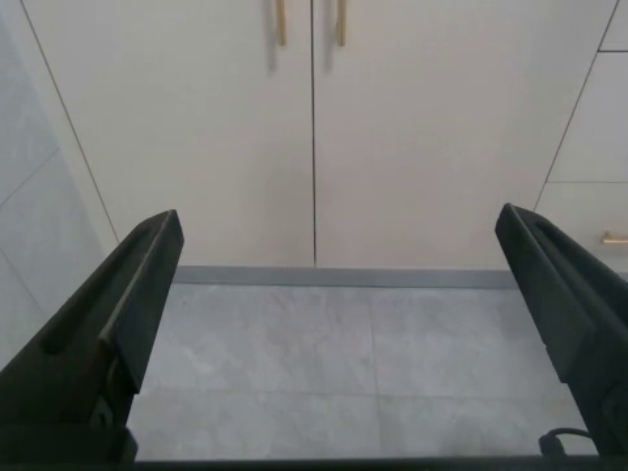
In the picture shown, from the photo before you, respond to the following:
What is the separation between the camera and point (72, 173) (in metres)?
0.782

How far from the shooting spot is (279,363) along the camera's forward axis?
871mm

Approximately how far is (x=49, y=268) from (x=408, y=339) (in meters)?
0.715

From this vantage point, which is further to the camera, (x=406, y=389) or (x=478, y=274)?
(x=478, y=274)

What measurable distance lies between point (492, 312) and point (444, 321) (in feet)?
0.395

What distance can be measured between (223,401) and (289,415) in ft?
0.437

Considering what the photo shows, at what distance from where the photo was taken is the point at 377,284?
1.034 meters

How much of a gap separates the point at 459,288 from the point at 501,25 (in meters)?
0.617

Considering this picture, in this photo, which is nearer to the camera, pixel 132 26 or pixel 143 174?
pixel 132 26

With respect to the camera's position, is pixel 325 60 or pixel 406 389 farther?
pixel 406 389

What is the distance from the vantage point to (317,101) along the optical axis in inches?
26.83

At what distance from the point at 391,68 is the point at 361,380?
57.6 centimetres

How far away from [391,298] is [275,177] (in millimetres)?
432

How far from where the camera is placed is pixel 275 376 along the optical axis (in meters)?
0.848

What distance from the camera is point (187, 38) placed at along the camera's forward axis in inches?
24.50

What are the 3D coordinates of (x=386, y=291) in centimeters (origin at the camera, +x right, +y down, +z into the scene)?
(17.8, 13.6, 103.6)

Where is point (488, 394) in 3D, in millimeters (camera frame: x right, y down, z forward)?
(337, 307, 808)

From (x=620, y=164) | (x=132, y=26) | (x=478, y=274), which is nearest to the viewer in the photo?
(x=132, y=26)

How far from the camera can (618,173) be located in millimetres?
753

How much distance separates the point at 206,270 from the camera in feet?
3.337

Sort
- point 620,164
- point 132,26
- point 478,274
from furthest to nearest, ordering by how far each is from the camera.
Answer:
point 478,274 → point 620,164 → point 132,26

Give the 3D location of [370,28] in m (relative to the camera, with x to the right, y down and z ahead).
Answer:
(0.081, -0.297, 0.604)

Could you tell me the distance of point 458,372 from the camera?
2.784ft
